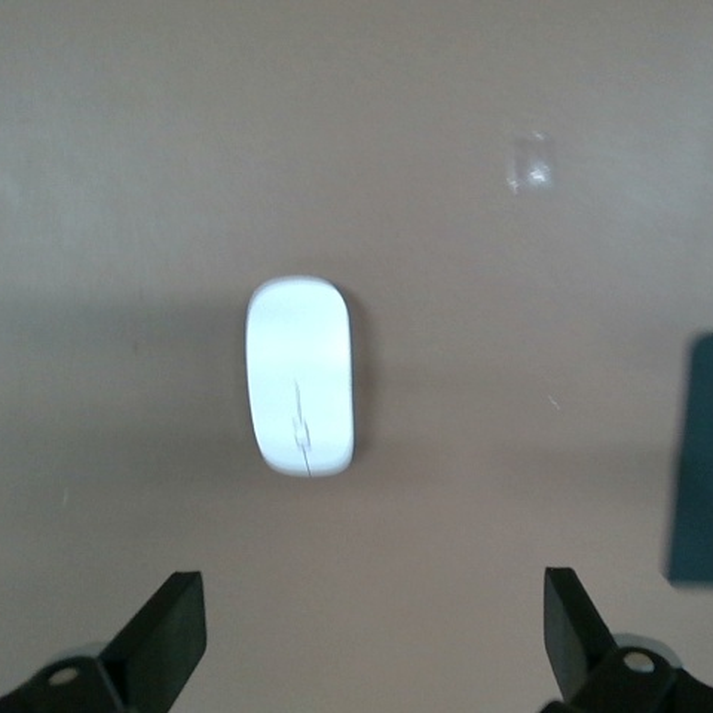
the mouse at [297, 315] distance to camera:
32.6 cm
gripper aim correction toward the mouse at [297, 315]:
Left: 5.5 cm, up: 7.4 cm
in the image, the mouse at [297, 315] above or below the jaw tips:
Above
